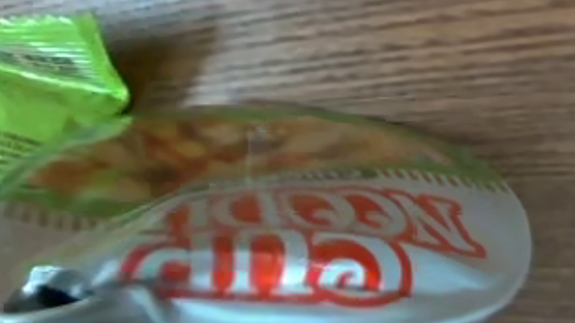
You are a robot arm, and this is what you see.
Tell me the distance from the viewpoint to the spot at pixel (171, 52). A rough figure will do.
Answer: 16 cm
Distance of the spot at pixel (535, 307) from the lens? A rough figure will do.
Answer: 14 cm
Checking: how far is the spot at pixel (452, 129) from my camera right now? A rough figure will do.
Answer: 14 cm
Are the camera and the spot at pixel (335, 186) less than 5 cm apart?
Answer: no
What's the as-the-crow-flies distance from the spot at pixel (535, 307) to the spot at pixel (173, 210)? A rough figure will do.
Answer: 10 cm
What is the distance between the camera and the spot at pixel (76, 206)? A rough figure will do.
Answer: 10 cm
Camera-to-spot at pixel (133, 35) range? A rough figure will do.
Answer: 17 cm
